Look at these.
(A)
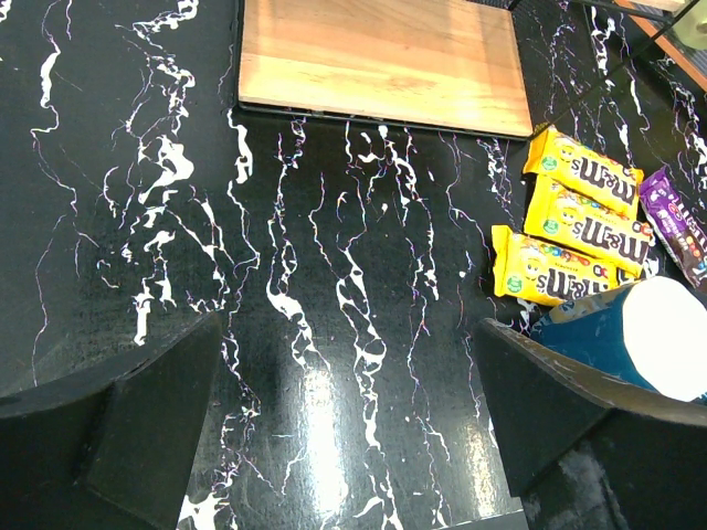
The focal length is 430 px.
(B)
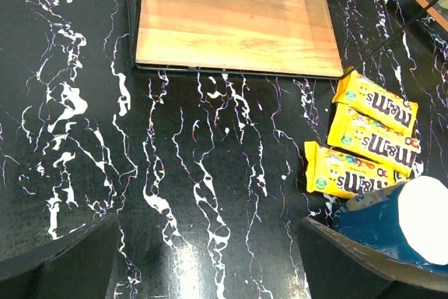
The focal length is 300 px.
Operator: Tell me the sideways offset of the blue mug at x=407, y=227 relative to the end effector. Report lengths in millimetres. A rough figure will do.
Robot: 176 mm to the right
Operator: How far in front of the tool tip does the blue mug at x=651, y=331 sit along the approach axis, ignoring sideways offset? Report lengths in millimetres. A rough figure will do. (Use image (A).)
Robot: roughly 70 mm
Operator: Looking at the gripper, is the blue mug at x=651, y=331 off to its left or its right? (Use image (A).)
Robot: right
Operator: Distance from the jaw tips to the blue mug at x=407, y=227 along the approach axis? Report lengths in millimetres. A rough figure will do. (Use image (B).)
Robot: roughly 63 mm
